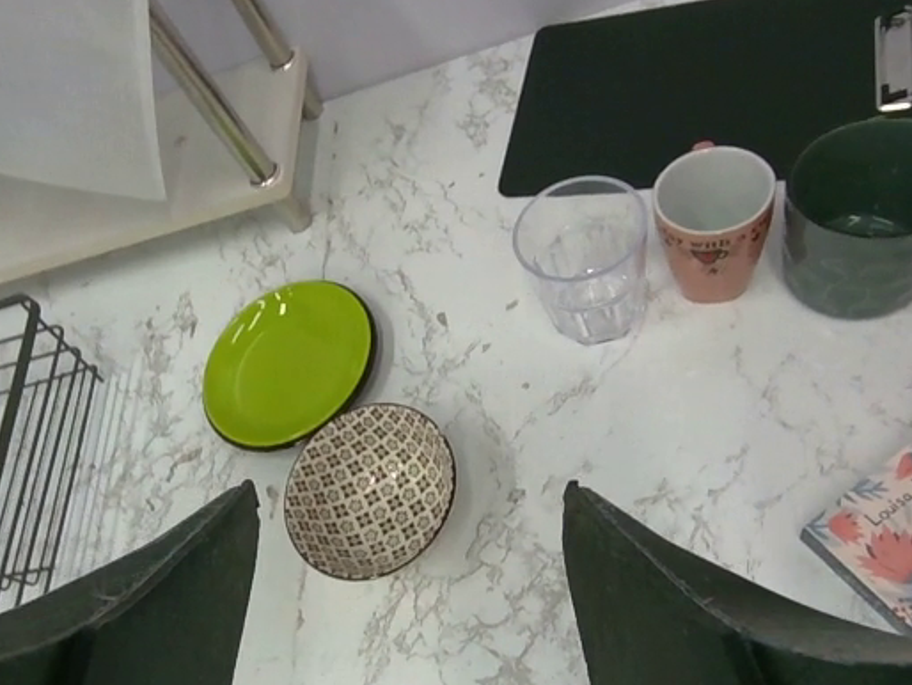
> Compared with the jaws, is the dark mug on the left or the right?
Right.
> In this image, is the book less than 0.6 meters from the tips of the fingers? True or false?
True.
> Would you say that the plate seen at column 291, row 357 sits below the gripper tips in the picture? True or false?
False.
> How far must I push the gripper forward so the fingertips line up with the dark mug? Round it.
0.29 meters.
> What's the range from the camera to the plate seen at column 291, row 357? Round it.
0.57 meters.
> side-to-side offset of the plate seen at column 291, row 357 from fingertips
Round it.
0.10 meters left.
